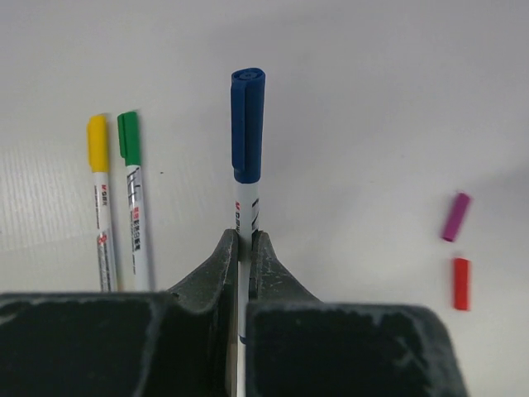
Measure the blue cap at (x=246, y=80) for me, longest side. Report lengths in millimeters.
41

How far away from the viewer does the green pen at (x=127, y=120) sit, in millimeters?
236

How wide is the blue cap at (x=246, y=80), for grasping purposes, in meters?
0.011

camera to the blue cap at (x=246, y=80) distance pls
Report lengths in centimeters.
10.6

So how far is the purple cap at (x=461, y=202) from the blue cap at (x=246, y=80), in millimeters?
243

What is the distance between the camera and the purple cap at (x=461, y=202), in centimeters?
27.1

